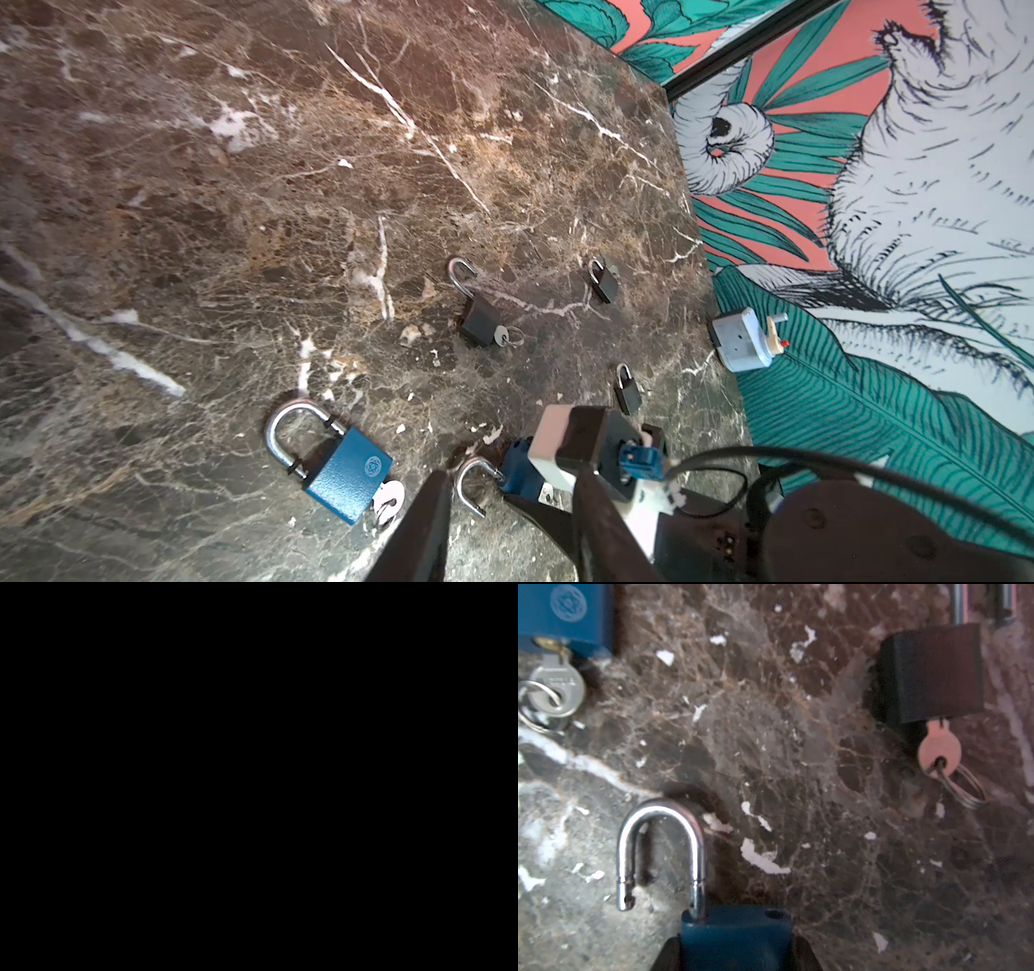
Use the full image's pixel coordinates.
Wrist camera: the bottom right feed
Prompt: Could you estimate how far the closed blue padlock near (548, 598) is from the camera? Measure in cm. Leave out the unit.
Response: 7.6

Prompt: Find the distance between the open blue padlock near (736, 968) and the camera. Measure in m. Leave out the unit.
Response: 0.079

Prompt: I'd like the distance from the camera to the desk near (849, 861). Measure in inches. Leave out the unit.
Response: 4.3

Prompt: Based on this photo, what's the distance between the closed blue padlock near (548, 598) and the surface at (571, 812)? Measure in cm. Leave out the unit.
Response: 6.6

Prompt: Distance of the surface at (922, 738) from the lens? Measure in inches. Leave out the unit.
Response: 4.3

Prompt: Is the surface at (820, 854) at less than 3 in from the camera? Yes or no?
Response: No

